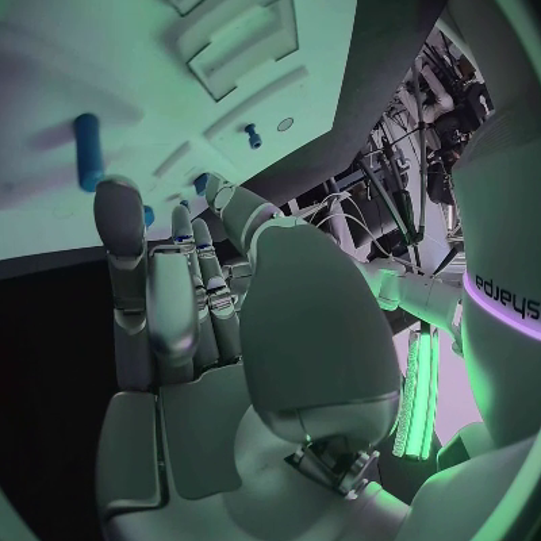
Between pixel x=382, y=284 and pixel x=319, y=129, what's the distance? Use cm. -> 39.4 centimetres
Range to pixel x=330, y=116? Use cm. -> 22.8 centimetres
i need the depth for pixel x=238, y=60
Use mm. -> 80 millimetres
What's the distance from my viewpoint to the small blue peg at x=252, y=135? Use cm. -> 16.2 centimetres
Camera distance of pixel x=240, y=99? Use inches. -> 5.2 inches
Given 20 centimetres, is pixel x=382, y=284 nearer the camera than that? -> No
